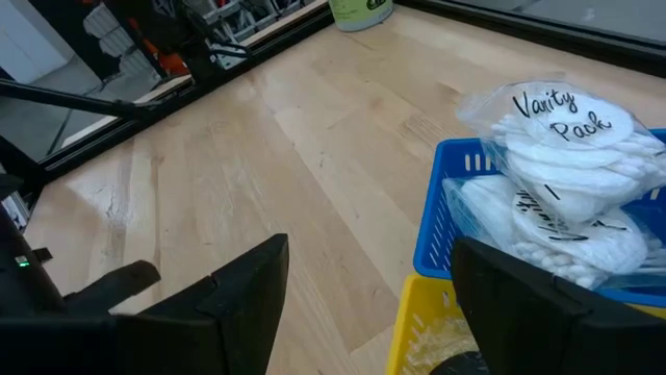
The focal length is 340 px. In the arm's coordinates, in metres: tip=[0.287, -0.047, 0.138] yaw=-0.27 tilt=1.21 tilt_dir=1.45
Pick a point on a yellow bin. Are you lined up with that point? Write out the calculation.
Yellow bin: pixel (427, 311)
Spot straight below the gripper: (421, 349)
Gap right in the image: about 0.006 m
Gap up in the image: about 0.019 m
Image right, in the arm's axes = (cos(yaw), sin(yaw)) = (cos(-0.27), sin(-0.27)) = (0.964, -0.267)
Image up, in the arm's axes = (-sin(yaw), cos(yaw)) = (0.267, 0.964)
Move = gap right * image right + gap up * image up = 0.006 * (0.964, -0.267) + 0.019 * (0.267, 0.964) = (0.011, 0.017) m
Goal = tip + move = (0.287, -0.047) + (0.011, 0.017) = (0.298, -0.030) m
Length of the move = sqrt(0.011^2 + 0.017^2) = 0.02025 m
Lined up (within 0.02 m)? 0.02025 >= 0.02, so no
